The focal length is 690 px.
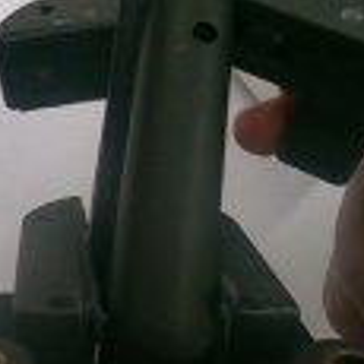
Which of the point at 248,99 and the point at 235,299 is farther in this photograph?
the point at 248,99

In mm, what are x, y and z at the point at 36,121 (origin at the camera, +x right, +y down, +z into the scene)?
(-60, -24, 278)

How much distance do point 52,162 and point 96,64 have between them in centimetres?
14.1

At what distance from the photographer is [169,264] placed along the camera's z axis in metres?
0.08

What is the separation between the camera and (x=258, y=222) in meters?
0.32

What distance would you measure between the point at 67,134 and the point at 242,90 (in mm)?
97

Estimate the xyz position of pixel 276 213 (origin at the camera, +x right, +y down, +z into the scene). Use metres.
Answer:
(0.042, 0.015, 0.332)

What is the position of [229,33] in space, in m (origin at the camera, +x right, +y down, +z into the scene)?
(0.006, -0.021, 0.102)

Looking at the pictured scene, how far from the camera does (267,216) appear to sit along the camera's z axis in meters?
0.33

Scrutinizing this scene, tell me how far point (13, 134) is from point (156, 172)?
0.19 metres

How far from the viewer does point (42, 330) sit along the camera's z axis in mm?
78

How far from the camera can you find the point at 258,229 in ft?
1.06

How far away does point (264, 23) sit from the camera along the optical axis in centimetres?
13.6

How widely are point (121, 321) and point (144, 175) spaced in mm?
19

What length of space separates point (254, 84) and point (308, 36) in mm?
204

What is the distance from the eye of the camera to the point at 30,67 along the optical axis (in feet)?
0.45

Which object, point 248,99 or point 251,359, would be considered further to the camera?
point 248,99

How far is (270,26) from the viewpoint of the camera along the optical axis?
0.14m

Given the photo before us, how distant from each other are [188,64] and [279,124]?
0.06 m

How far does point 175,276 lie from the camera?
0.273 ft
